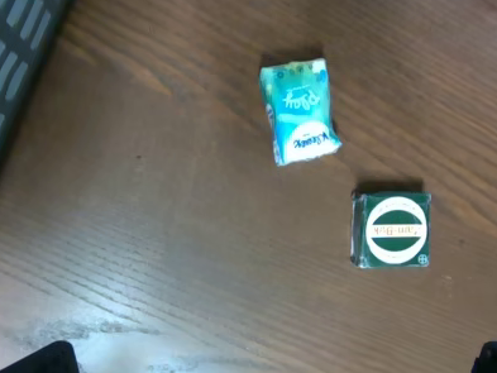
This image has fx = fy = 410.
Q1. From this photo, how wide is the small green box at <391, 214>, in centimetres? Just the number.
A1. 6.7

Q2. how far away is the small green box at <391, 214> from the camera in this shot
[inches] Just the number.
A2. 13.5

